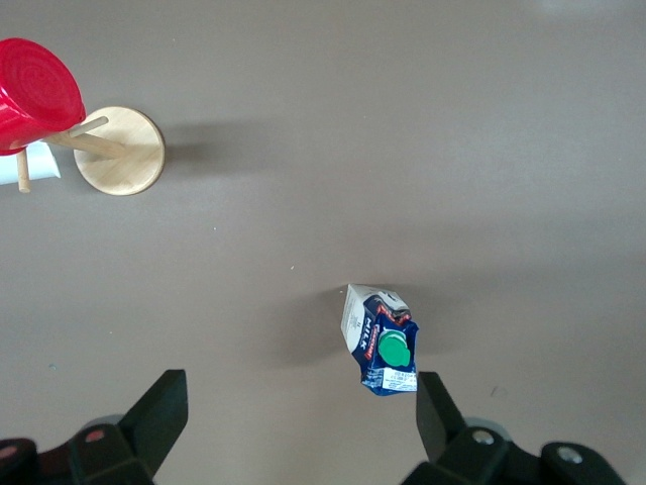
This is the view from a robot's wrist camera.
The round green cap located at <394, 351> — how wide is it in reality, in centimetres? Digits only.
2.9
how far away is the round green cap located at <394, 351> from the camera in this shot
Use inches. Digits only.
16.0
